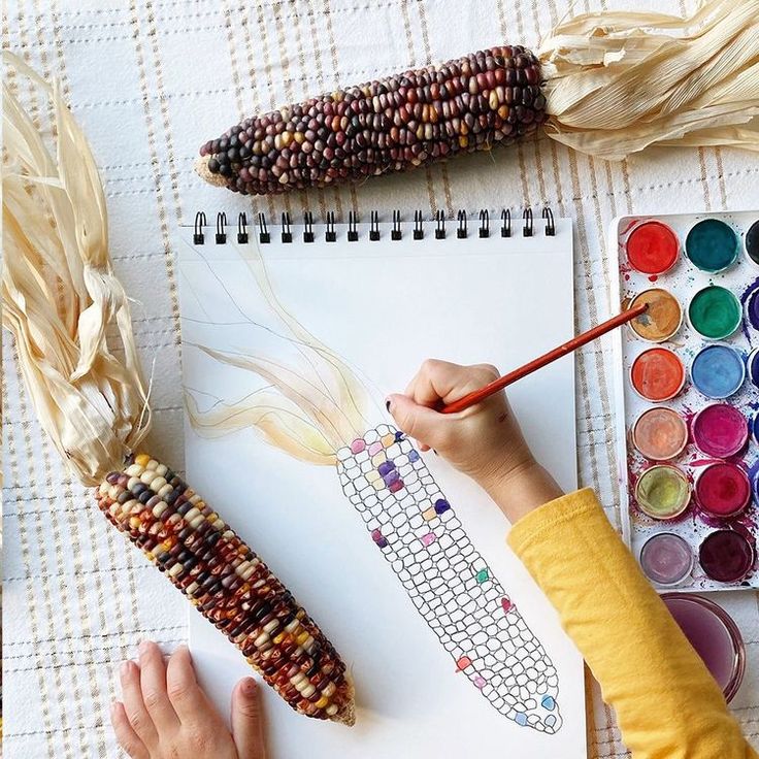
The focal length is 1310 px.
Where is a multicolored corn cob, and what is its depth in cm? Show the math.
Location: (381, 126)
Edges: (198, 172), (538, 86)
Apparent size = √((538 - 198)² + (172 - 86)²) = 351 px
Actual size ≈ 19.6 cm
Depth = focal length · actual size / apparent size = 1310 · 19.6 / 351 = 73.2 cm
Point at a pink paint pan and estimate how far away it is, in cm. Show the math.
Location: (720, 430)
Edges: (691, 423), (748, 438)
Apparent size = √((748 - 691)² + (438 - 423)²) = 59 px
Actual size ≈ 3.4 cm
Depth = focal length · actual size / apparent size = 1310 · 3.4 / 59 = 75.5 cm
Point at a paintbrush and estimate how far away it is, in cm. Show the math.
Location: (542, 361)
Edges: (441, 413), (648, 305)
Apparent size = √((648 - 441)² + (413 - 305)²) = 233 px
Actual size ≈ 12.7 cm
Depth = focal length · actual size / apparent size = 1310 · 12.7 / 233 = 71.4 cm
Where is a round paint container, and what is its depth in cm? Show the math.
Location: (711, 637)
Edges: (681, 593), (739, 687)
Apparent size = √((739 - 681)² + (687 - 593)²) = 110 px
Actual size ≈ 6.4 cm
Depth = focal length · actual size / apparent size = 1310 · 6.4 / 110 = 76.2 cm
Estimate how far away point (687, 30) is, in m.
0.770
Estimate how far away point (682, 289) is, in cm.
77.1
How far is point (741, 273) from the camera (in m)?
0.771
